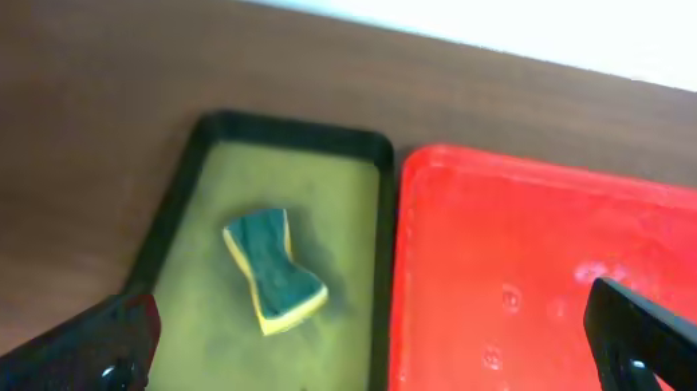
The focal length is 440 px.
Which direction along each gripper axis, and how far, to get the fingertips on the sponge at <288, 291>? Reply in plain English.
You'd move 63 mm to the left, 158 mm down and 168 mm forward.
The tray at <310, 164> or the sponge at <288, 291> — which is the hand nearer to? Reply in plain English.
The sponge sits closer.
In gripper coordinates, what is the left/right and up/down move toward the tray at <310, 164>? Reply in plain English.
The sideways and vertical offset from the gripper's axis to the tray at <310, 164> is 65 mm to the left and 129 mm down.
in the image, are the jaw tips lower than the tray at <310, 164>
Yes.
